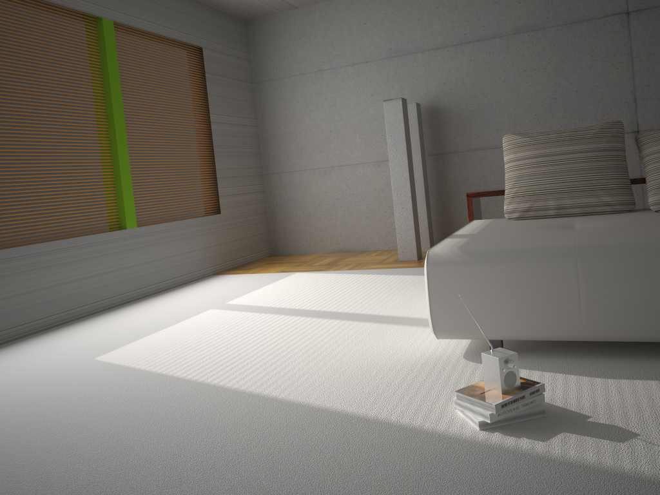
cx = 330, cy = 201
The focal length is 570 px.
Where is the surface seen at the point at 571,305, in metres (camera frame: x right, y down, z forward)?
(1.06, 0.45, 2.51)

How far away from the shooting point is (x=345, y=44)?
7036 millimetres

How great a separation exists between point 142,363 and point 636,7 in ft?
18.7

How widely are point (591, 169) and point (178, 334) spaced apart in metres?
2.90

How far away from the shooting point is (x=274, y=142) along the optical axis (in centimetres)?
752

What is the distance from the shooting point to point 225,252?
666cm

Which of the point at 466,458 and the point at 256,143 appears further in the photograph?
the point at 256,143

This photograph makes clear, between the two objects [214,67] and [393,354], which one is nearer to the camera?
[393,354]

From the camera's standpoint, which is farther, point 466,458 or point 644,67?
point 644,67

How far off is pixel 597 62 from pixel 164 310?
4948 mm

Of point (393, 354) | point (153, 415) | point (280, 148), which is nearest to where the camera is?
point (153, 415)

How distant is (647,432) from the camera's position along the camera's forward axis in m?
1.82

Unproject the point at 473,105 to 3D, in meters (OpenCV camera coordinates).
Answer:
(1.63, -1.10, 6.49)

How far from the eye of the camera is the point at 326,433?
2.06 metres

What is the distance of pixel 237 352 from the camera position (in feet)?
10.6

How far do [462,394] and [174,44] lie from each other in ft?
18.2

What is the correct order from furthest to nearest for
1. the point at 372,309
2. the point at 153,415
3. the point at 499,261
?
the point at 372,309 > the point at 499,261 > the point at 153,415

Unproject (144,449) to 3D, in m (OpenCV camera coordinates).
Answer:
(-0.68, 0.91, 2.09)

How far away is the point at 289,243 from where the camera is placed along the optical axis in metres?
7.53

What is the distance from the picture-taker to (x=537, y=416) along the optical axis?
2.01m

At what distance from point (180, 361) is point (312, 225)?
431 centimetres

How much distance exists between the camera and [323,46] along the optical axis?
7145 mm

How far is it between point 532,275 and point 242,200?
4960 millimetres
